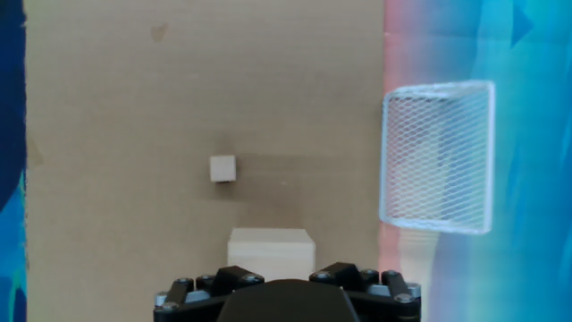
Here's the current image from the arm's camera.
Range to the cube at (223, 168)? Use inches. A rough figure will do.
13 in.
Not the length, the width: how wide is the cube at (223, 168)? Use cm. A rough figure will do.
2 cm.
